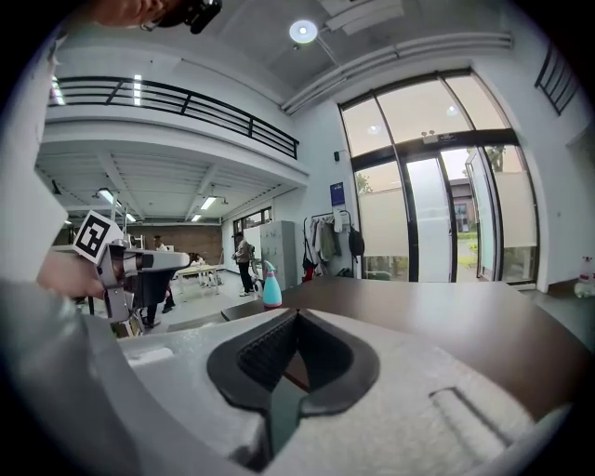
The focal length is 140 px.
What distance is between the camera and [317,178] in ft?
9.429

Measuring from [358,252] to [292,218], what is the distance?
1.849 meters

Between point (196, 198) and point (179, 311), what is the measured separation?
9.183 feet

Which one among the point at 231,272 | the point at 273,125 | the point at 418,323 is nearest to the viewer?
the point at 418,323

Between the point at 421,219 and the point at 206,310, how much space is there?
14.111ft

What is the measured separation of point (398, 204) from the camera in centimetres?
215.4

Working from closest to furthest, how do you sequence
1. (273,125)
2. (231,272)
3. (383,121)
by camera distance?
(383,121), (273,125), (231,272)

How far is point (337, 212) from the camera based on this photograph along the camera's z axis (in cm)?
237.4

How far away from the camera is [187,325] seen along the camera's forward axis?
5.782 ft

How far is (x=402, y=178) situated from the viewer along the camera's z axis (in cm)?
201.6

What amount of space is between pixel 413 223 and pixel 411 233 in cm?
17.6

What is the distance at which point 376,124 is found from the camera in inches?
85.98

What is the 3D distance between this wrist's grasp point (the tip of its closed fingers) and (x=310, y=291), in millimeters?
673

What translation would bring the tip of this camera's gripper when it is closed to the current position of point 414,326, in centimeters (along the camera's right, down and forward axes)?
(34.3, 20.0, 20.0)

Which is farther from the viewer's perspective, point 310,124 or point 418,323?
point 310,124

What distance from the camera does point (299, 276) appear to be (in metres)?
3.335

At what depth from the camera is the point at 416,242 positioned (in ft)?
6.444

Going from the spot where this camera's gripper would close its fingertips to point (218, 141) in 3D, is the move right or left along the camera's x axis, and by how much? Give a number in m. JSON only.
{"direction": "left", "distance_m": 1.147}

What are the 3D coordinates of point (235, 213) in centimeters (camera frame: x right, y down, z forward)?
(-248.1, -106.2, 513.4)

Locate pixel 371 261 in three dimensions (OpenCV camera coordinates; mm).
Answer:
(1385, 406, 2534)

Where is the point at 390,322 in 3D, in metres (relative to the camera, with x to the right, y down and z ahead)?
(0.289, 0.258, 0.364)

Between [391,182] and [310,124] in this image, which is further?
[310,124]

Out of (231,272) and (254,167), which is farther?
(231,272)

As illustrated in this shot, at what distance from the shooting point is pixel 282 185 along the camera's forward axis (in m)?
3.461

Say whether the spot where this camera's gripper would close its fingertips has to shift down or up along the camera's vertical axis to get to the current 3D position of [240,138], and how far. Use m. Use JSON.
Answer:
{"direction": "up", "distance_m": 1.614}

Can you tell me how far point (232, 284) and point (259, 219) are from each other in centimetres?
232.2

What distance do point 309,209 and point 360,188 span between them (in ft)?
3.810
